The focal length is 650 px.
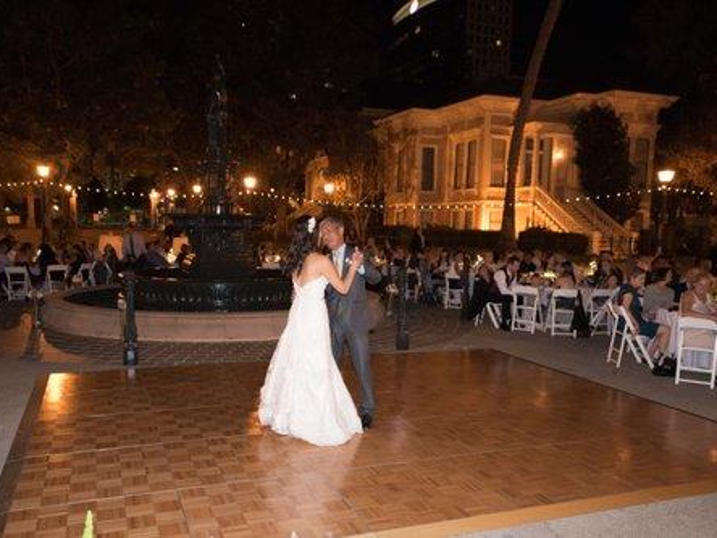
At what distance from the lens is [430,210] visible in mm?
34029

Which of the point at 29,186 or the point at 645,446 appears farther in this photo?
the point at 29,186

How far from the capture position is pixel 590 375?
8.88 meters

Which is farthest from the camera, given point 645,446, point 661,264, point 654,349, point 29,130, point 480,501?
point 29,130

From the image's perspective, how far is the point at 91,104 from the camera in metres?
25.9

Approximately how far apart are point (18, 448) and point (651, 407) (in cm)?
647

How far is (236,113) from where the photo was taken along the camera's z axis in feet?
103

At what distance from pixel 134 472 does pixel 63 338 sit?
19.9 feet

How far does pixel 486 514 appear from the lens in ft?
15.0

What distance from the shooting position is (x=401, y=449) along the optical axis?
226 inches

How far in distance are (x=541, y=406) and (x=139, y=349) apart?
19.1ft

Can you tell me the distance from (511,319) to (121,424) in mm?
8186

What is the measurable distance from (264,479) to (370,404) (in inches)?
61.1

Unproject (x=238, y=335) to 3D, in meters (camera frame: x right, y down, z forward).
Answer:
(-1.92, 1.05, 10.32)

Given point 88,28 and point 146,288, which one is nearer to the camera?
point 146,288

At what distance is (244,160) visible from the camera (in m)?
32.4

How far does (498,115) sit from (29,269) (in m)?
21.7

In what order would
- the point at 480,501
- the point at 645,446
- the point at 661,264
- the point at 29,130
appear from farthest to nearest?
the point at 29,130 → the point at 661,264 → the point at 645,446 → the point at 480,501

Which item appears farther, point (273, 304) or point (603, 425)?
point (273, 304)

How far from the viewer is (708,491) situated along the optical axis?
16.7 feet

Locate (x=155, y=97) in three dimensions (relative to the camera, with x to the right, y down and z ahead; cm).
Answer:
(-836, -706, 2667)

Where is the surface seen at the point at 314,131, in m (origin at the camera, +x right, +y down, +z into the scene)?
(-2.15, -6.64, 31.39)

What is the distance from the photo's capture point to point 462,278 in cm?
1339
